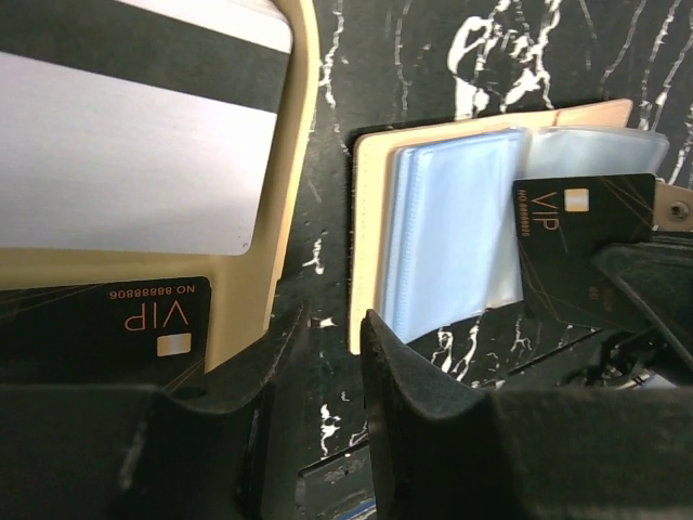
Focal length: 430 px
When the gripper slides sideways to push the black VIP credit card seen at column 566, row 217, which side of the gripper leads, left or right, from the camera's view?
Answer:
right
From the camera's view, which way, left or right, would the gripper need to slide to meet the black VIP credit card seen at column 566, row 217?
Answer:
right
